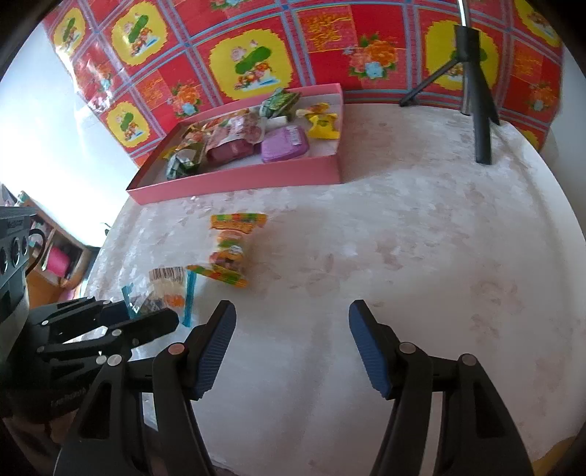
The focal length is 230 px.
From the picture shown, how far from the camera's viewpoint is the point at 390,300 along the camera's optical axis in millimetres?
127

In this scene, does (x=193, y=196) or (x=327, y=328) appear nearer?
(x=327, y=328)

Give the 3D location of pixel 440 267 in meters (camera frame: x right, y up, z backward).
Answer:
(0.098, -0.015, -0.127)

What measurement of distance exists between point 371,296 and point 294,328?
0.052 m

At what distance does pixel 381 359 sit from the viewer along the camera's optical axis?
0.069 meters

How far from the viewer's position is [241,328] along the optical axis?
142 mm

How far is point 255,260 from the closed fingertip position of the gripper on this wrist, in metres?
0.055

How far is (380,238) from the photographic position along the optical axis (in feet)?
0.493

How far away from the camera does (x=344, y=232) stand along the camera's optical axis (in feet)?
0.525

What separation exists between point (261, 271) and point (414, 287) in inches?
4.16

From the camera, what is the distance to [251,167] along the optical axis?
179mm

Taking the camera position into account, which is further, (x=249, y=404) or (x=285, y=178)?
(x=285, y=178)

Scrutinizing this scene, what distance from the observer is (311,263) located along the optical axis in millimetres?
154

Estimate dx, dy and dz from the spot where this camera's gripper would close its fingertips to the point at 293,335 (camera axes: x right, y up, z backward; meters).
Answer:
(-0.002, -0.020, -0.003)

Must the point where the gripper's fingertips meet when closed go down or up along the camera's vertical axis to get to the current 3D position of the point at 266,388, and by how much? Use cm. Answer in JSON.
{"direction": "down", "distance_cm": 5.2}

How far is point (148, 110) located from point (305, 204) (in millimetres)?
366

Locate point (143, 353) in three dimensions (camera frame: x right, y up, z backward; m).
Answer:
(-0.131, -0.094, -0.147)

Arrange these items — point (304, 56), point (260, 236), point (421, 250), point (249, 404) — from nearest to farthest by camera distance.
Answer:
point (249, 404) → point (421, 250) → point (260, 236) → point (304, 56)

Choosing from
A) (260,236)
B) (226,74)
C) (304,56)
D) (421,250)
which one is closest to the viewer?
(421,250)

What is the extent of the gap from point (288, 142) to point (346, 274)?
0.140m

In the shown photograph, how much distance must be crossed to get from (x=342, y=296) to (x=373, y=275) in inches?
0.95

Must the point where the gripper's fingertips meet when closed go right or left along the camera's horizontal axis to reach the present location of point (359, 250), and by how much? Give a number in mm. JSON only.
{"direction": "right", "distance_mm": 44}

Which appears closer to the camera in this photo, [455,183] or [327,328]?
[327,328]

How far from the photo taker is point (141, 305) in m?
0.128

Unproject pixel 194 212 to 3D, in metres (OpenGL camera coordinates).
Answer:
(-0.103, 0.033, -0.215)

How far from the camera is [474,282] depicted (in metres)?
0.114

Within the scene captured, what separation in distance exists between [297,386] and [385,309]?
71mm
